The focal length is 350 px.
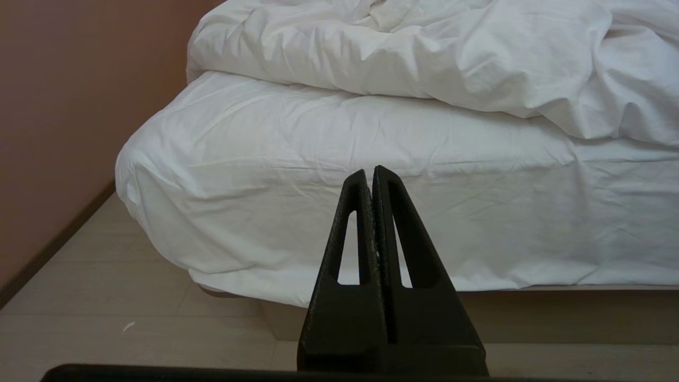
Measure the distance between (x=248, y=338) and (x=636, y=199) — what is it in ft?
2.691

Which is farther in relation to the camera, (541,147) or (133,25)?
(133,25)

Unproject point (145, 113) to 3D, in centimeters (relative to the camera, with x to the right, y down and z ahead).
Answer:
(-95.2, -39.5, 167.1)

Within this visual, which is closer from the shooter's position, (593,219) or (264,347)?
(593,219)

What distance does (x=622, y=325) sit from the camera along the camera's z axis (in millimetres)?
764

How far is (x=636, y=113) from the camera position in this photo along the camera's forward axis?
0.397 m

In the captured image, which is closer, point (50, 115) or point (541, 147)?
point (541, 147)

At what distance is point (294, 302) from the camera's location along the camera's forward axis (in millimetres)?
574

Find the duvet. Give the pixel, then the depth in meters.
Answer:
(424,59), 0.447 meters

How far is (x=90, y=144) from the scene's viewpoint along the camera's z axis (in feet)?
4.451

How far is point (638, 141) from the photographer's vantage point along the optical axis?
426 millimetres

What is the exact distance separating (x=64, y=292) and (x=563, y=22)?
4.513 feet

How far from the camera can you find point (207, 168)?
1.710 ft

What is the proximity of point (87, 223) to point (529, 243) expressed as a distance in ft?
4.787

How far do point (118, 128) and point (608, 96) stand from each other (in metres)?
1.704

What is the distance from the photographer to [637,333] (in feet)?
2.474

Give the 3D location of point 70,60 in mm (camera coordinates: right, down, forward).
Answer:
(-1011, -499, 1280)

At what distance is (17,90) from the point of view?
3.583ft
